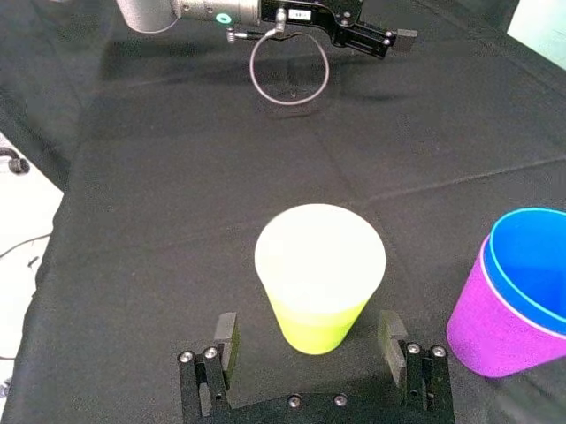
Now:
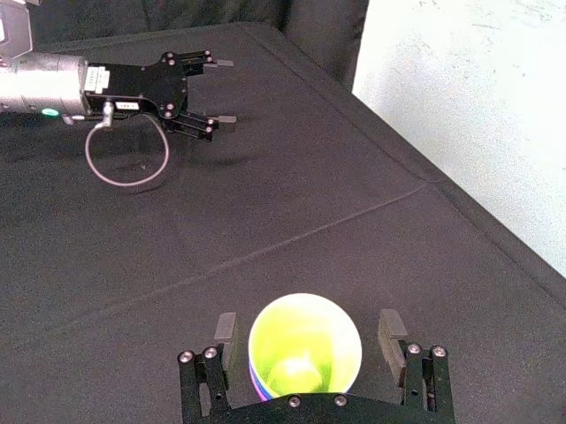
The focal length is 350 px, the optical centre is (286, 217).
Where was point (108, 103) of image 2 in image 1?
[281, 10]
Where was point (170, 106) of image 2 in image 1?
[347, 14]
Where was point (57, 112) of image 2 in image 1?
[229, 19]
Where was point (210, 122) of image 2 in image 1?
[387, 34]
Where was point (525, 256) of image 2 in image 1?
out of view
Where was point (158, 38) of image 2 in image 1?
out of view
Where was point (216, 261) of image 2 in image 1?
[375, 189]
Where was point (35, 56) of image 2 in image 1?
out of view
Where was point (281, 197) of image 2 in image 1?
[445, 136]
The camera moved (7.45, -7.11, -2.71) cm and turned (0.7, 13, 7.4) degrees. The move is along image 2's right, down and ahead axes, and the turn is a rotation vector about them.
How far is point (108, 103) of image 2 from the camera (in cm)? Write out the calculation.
Match in image 1: (281, 10)
Lens distortion: small
Without the rotation = (281, 10) rotated by (-0.7, -13, -7.4) degrees = (173, 16)
Disparity in y = 16 - 103 = -87 px
Pixels from centre = 16 - 217 = -201 px
Depth = (focal length · move down - pixels from centre · move ahead) / disparity = (350 · (-7.11) - (-201) · (-2.71)) / (-87) = (-2488.5 - 544.71) / (-87) = -3033.21 / (-87) = 34.9 cm
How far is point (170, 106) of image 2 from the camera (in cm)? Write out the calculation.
Match in image 1: (347, 14)
Lens distortion: small
Without the rotation = (347, 14) rotated by (-0.7, -13, -7.4) degrees = (241, 20)
Disparity in y = 20 - 106 = -86 px
Pixels from centre = 20 - 217 = -197 px
Depth = (focal length · move down - pixels from centre · move ahead) / disparity = (350 · (-7.11) - (-197) · (-2.71)) / (-86) = (-2488.5 - 533.87) / (-86) = -3022.37 / (-86) = 35.1 cm
